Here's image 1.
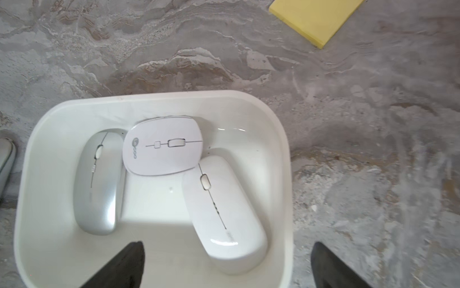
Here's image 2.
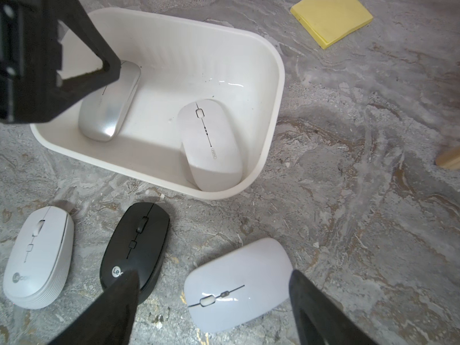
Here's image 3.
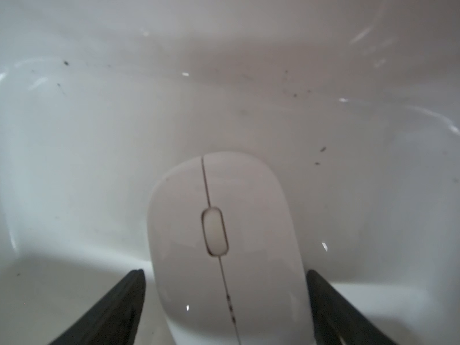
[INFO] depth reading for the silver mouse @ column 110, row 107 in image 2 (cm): 23.2
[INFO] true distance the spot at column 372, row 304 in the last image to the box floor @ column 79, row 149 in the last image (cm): 16.6
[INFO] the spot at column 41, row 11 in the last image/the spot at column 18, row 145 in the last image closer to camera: spot at column 41, row 11 in the last image
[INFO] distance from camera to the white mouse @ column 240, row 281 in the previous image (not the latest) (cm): 18.8
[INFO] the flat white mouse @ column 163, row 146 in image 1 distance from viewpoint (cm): 19.6
